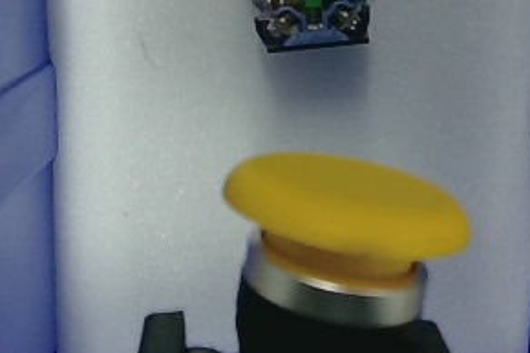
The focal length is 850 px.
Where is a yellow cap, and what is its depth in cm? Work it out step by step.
Location: (351, 222)
Opposite edges: (223, 192), (464, 246)
Apparent size = √((464 - 223)² + (246 - 192)²) = 247 px
Real size ≈ 4.0 cm
Depth = focal length · real size / apparent size = 850 · 4.0 / 247 = 13.8 cm
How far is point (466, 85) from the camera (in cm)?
29.4
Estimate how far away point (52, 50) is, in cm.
29.2
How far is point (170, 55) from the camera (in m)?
0.293
